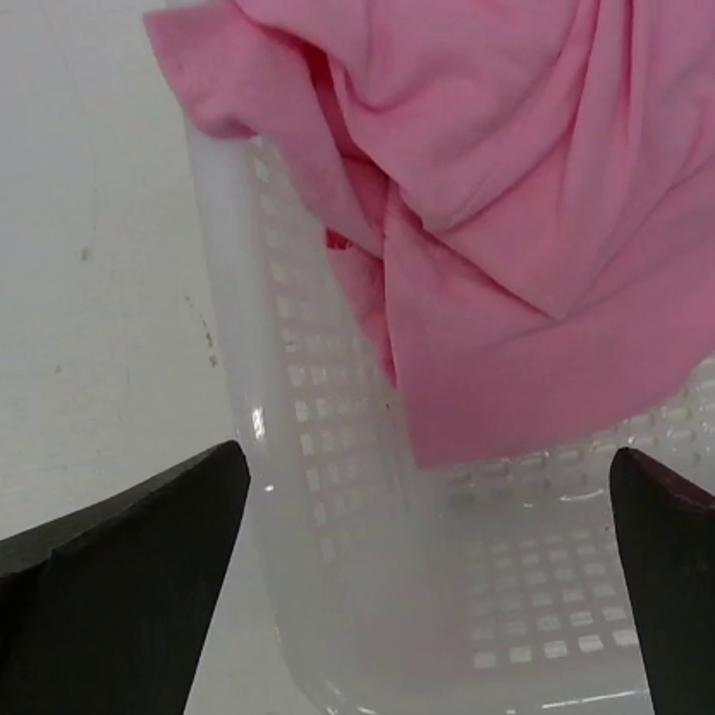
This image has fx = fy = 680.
Q: pointing line of jaws within 30 mm of the pink cloth at (569,164)
A: No
Q: Estimate the camera's range to the pink cloth at (569,164).
A: 210 mm
Q: What's the distance from my viewpoint to the white basket at (451,604)?
A: 226 mm
